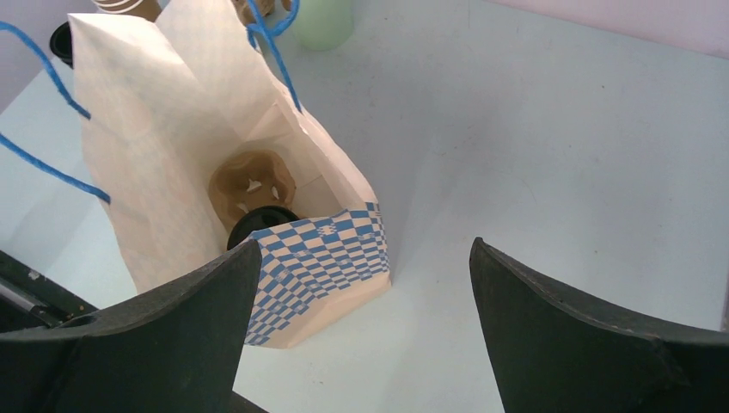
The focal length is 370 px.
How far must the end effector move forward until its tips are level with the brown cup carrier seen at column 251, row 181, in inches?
11.1 inches

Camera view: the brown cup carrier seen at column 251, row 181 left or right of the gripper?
left

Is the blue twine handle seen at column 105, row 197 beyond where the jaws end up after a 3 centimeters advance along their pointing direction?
yes

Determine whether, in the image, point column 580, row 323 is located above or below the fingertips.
below

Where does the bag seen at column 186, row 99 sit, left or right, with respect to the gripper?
left

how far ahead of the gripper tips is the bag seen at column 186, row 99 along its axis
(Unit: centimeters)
24.9 centimeters

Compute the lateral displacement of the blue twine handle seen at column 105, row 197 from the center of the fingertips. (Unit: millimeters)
165 millimeters to the left

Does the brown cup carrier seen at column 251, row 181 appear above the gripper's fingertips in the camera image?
yes

